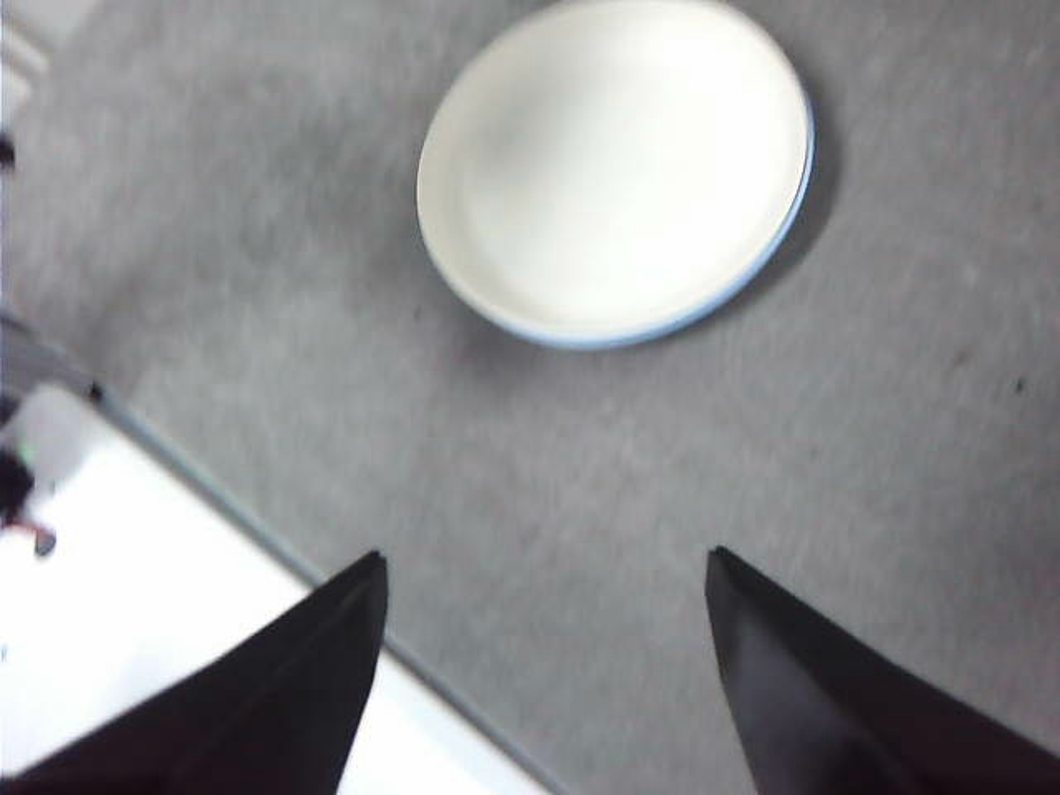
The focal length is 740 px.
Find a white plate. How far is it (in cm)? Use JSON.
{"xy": [616, 158], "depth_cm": 41.3}
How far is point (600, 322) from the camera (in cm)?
37.9
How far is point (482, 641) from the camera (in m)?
0.36
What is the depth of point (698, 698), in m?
0.32
